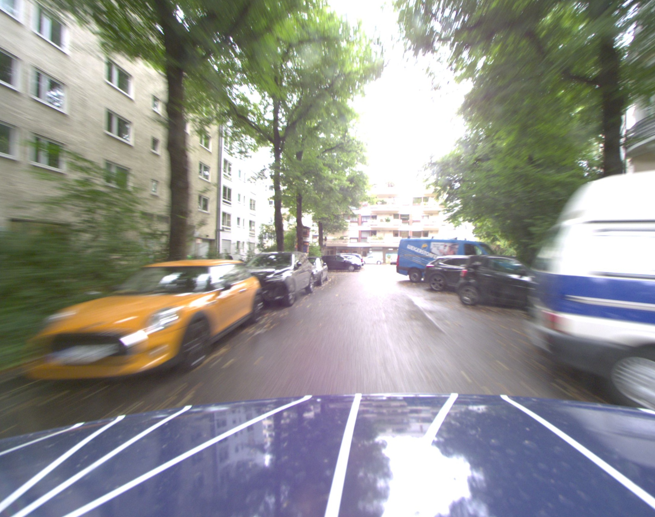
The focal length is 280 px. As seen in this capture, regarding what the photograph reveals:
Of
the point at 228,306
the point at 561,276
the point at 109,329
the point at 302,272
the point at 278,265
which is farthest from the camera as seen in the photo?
the point at 278,265

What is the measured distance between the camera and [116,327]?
367 cm

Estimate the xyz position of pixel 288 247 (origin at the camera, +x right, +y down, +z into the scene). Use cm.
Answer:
(-387, -121, 3078)

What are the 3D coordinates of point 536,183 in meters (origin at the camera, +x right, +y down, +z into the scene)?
(10.01, -3.57, 12.40)

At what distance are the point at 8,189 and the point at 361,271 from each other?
795 inches

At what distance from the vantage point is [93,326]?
3733 mm

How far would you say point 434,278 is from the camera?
37.2 ft

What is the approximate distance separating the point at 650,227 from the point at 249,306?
19.9 ft

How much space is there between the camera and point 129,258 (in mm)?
6766

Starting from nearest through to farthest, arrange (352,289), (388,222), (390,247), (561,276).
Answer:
(561,276) → (352,289) → (388,222) → (390,247)

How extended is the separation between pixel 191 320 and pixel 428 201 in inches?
1720

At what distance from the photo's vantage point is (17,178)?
1275 cm

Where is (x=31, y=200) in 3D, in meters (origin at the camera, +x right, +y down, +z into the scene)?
(-12.13, -2.45, 13.24)

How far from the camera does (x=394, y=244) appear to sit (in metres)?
45.8

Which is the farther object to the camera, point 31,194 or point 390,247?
point 390,247

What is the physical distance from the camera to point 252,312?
6.27 meters

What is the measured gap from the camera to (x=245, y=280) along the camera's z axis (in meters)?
6.44

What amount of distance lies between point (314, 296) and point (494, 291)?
631 cm

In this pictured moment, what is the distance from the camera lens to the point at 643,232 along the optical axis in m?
2.34

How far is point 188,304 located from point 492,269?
24.3 feet

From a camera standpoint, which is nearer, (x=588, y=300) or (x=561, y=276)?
(x=588, y=300)

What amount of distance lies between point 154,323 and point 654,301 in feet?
17.1

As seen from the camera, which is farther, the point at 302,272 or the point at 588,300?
the point at 302,272
